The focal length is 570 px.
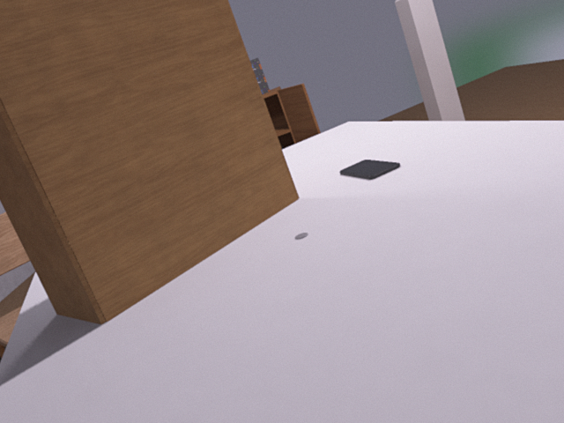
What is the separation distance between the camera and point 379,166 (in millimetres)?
1181

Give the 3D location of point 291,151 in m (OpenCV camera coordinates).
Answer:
(0.029, -0.188, 1.783)

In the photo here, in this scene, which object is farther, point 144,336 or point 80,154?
point 80,154

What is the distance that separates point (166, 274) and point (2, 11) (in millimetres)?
473

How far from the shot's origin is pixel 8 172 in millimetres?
880

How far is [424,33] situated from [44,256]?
222.2 cm

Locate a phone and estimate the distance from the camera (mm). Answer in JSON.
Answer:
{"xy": [369, 168], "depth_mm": 1195}

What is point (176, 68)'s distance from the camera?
1.004m

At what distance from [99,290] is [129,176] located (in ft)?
0.624

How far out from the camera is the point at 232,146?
108.1cm

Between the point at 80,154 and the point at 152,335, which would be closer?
the point at 152,335

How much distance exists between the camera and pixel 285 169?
3.854ft

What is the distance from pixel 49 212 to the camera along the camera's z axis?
2.762 feet

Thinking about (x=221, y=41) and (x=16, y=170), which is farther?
(x=221, y=41)

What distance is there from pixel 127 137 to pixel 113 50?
143mm

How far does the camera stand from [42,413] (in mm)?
670

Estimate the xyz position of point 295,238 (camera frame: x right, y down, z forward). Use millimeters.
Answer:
(23, 45, 955)

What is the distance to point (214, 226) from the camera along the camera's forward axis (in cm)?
104.4
